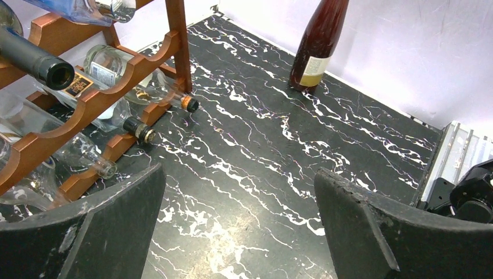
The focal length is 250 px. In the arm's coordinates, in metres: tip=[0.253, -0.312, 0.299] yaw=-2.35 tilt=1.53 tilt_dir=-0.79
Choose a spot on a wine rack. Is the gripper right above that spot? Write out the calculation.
Wine rack: at (52, 29)
Where the gripper would land: (222, 269)
Offset right in the image ≈ -0.198 m
Offset up in the image ≈ 0.179 m
Image right, in the arm's axes = (cos(yaw), sin(yaw)) = (cos(-2.35), sin(-2.35)) = (-0.703, -0.711)
Image up, in the arm's axes = (-sin(yaw), cos(yaw)) = (0.711, -0.703)
Move = offset right × image right + offset up × image up = -0.198 × (-0.703, -0.711) + 0.179 × (0.711, -0.703) = (0.266, 0.015) m
Goal = tip + move = (0.253, -0.312) + (0.266, 0.015) = (0.519, -0.297) m
Length of the move = √(0.266² + 0.015²) = 0.266 m
Lined up (within 0.02 m)? 0.266 ≥ 0.02, so no
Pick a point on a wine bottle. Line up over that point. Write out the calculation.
Wine bottle: at (115, 118)
Where the gripper would land: (222, 269)
Offset right in the image ≈ -0.212 m
Offset up in the image ≈ 0.243 m
Image right, in the arm's axes = (cos(yaw), sin(yaw)) = (cos(-2.35), sin(-2.35)) = (-0.703, -0.711)
Image up, in the arm's axes = (-sin(yaw), cos(yaw)) = (0.711, -0.703)
Move = offset right × image right + offset up × image up = -0.212 × (-0.703, -0.711) + 0.243 × (0.711, -0.703) = (0.322, -0.020) m
Goal = tip + move = (0.253, -0.312) + (0.322, -0.020) = (0.575, -0.332) m
Length of the move = √(0.322² + (-0.020)²) = 0.323 m
Already lined up (within 0.02 m)? 0.323 ≥ 0.02, so no
